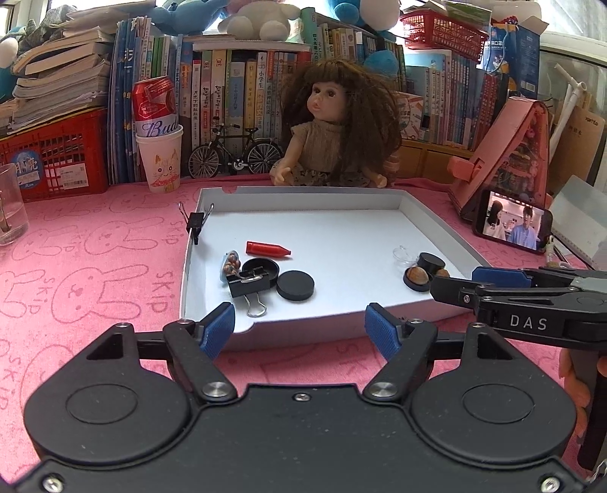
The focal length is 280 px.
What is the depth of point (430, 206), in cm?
48.2
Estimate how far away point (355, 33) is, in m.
0.460
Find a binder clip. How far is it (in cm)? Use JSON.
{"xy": [249, 283], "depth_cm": 22.6}
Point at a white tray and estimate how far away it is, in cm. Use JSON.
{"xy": [436, 224], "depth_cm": 35.2}
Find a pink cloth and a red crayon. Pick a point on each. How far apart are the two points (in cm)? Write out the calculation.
Pink cloth: pixel (95, 243), depth ≈ 27.7 cm
Red crayon: pixel (268, 249), depth ≈ 28.6 cm
Gap in the image plane ≈ 21.6 cm
Depth gap = 28.6 - 27.7 = 0.9 cm
Distance = sqrt(gap in the image plane^2 + depth gap^2) = sqrt(21.6^2 + 0.9^2) = 21.6 cm
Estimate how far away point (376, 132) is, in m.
0.389
